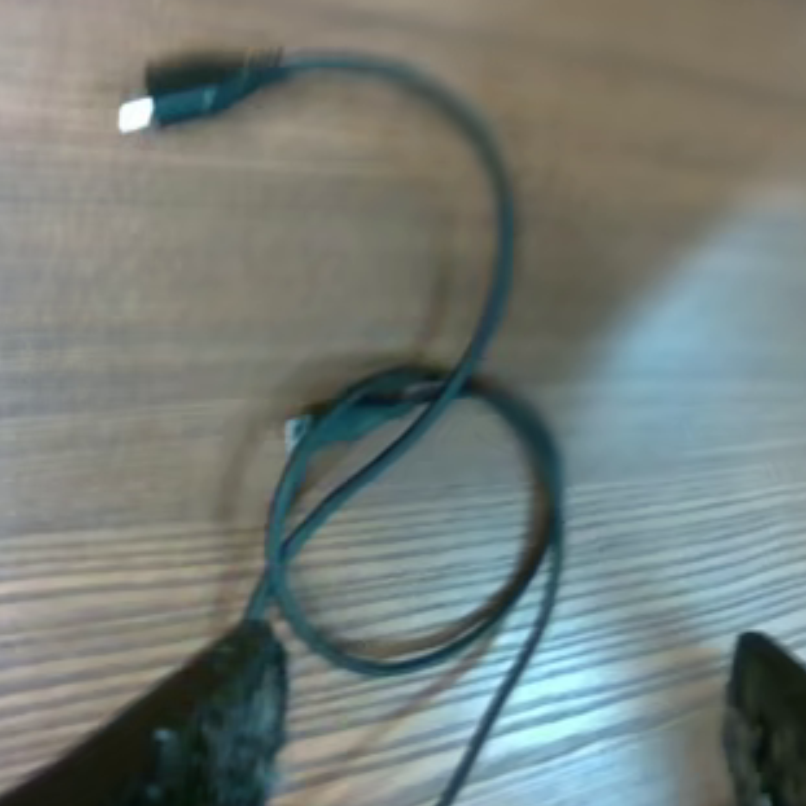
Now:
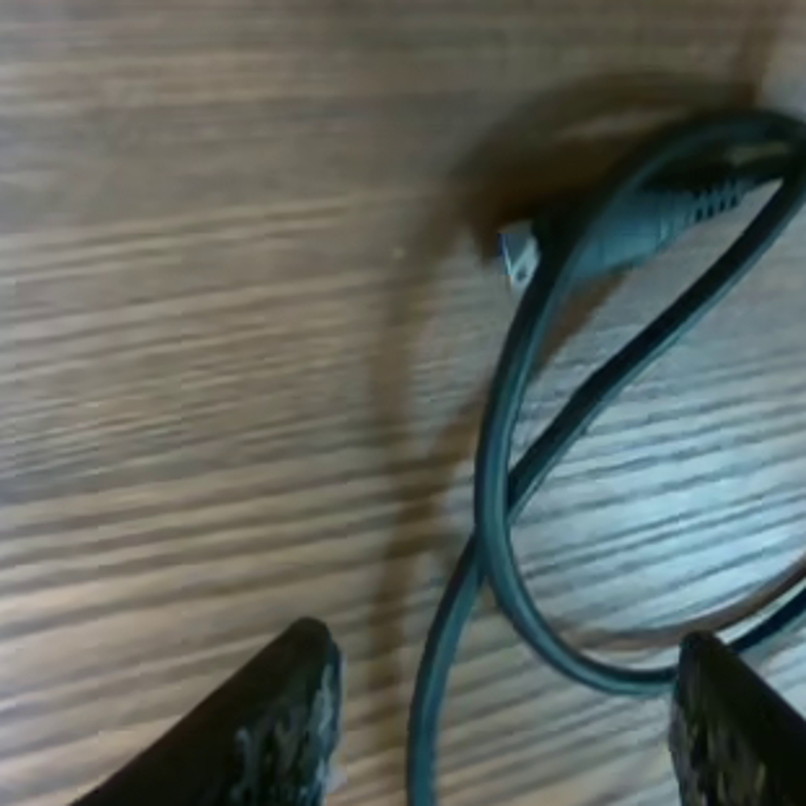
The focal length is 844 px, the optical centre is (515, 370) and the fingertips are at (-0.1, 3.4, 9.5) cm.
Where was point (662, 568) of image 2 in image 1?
[384, 605]
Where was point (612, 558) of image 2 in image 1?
[351, 595]
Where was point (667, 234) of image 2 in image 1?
[371, 426]
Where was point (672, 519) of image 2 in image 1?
[388, 576]
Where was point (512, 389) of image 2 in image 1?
[285, 495]
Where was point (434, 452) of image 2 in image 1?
[251, 526]
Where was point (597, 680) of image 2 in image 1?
[351, 665]
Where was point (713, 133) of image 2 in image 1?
[398, 379]
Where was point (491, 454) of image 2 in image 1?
[273, 528]
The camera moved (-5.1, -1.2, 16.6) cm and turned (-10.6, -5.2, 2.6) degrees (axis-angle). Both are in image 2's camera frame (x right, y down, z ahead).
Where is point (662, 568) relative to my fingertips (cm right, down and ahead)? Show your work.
Same point in image 1: (384, 605)
Lens distortion: small
Without the rotation = (384, 605) rotated by (10.6, 5.2, -2.6) degrees = (472, 446)
Disparity in x = 472 - 662 = -190 px
Pixels from centre = 472 - 515 = -43 px
Depth = (focal length * move right - pixels from centre * move ahead) / disparity = (844 * (-5.1) - (-43) * 16.6) / (-190) = (-4304.4 - (-713.8)) / (-190) = -3590.6 / (-190) = 18.9 cm
Right of the camera = (x - centre x) * depth / focal length = (662 - 515) * 18.9 / 844 = 3.3 cm
Down from the camera = (y - centre y) * depth / focal length = (568 - 370) * 18.9 / 844 = 4.4 cm
Offset = (right, down, depth) - fingertips = (3.3, 4.4, 18.9) - (-0.1, 3.4, 9.5) = (3.4, 1.0, 9.4) cm
If I closed now, would that point be between the fingertips? no
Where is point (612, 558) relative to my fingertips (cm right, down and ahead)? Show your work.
Same point in image 1: (351, 595)
Lens distortion: small
Without the rotation = (351, 595) rotated by (10.6, 5.2, -2.6) degrees = (440, 437)
Disparity in x = 440 - 612 = -172 px
Pixels from centre = 440 - 515 = -75 px
Depth = (focal length * move right - pixels from centre * move ahead) / disparity = (844 * (-5.1) - (-75) * 16.6) / (-172) = (-4304.4 - (-1245)) / (-172) = -3059.4 / (-172) = 17.8 cm
Right of the camera = (x - centre x) * depth / focal length = (612 - 515) * 17.8 / 844 = 2.0 cm
Down from the camera = (y - centre y) * depth / focal length = (558 - 370) * 17.8 / 844 = 4.0 cm
Offset = (right, down, depth) - fingertips = (2.0, 4.0, 17.8) - (-0.1, 3.4, 9.5) = (2.1, 0.6, 8.3) cm
If I closed now, would that point be between the fingertips? no
